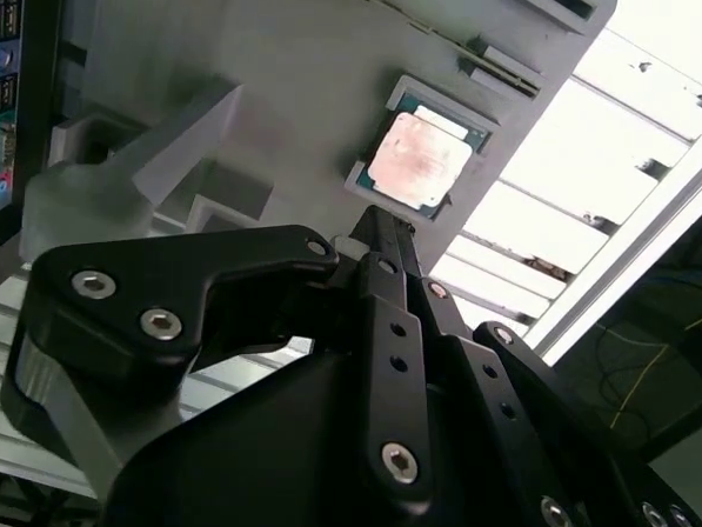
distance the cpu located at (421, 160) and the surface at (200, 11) About 127 mm.
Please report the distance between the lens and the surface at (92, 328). About 67 mm.
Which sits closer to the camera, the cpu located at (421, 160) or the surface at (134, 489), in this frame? The surface at (134, 489).
